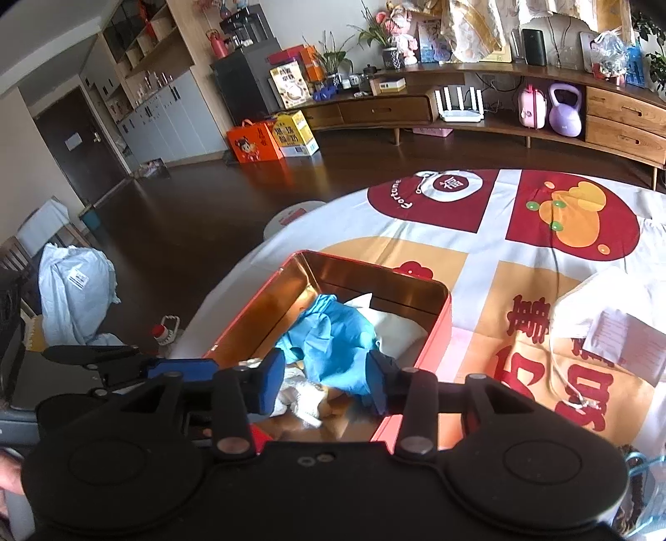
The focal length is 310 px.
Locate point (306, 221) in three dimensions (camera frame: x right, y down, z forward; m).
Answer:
(-0.033, -0.105, 0.510)

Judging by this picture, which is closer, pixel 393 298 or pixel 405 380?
pixel 405 380

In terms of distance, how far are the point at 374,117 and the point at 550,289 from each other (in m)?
1.676

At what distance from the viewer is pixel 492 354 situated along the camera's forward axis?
0.254 meters

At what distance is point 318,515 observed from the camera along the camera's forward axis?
3.9 cm

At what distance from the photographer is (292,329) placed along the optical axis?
0.829 feet

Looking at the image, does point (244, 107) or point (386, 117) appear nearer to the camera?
point (386, 117)

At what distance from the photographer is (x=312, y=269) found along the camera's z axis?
366 mm

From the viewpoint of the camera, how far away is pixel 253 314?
319 millimetres

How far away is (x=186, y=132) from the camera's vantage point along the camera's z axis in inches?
107.21

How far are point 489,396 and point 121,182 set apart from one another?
5.514 meters

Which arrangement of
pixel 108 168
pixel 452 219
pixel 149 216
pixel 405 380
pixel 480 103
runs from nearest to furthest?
pixel 405 380 < pixel 452 219 < pixel 480 103 < pixel 149 216 < pixel 108 168

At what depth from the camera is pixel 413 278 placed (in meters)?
0.271

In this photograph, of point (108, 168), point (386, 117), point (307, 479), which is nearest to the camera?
point (307, 479)

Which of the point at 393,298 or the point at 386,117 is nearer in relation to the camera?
the point at 393,298

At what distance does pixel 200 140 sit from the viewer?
8.829ft

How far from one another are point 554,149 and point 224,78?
90.10 inches

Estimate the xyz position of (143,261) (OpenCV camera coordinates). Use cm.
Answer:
(-123.9, -15.3, 184.0)

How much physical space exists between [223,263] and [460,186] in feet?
4.098

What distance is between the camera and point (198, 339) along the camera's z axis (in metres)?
0.394

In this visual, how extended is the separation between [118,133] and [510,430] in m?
5.525

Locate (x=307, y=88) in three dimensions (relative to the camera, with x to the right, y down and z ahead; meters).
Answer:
(-0.135, -1.378, 1.869)

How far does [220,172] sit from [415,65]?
70.26 inches
